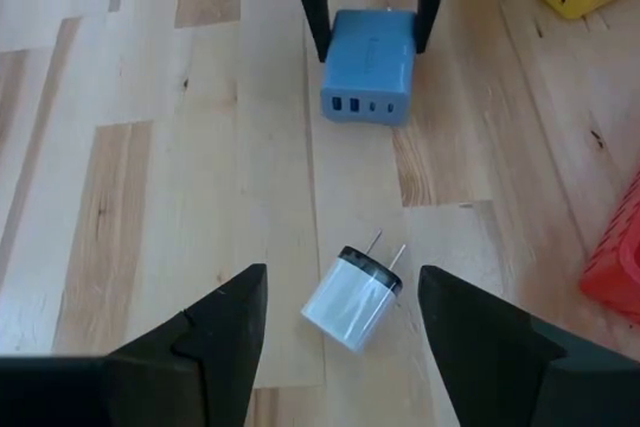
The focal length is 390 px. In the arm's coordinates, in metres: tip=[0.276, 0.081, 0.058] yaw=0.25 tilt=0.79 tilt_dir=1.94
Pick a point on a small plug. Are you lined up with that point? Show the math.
Small plug: at (352, 303)
Spot straight below the gripper: (348, 308)
Offset right in the image ≈ 0.001 m
Offset up in the image ≈ 0.002 m
Image right, in the arm's axes = (cos(yaw), sin(yaw)) = (cos(0.25), sin(0.25)) = (0.969, 0.247)
Image up, in the arm's axes = (-sin(yaw), cos(yaw)) = (-0.247, 0.969)
Move = offset right · image right + offset up · image up = 0.001 · (0.969, 0.247) + 0.002 · (-0.247, 0.969) = (0.000, 0.002) m
Target = tip + move = (0.276, 0.081) + (0.000, 0.002) = (0.276, 0.083) m
Length of the move = √(0.000² + 0.002²) = 0.002 m
Lined up (within 0.02 m)? 0.002 < 0.02, so yes
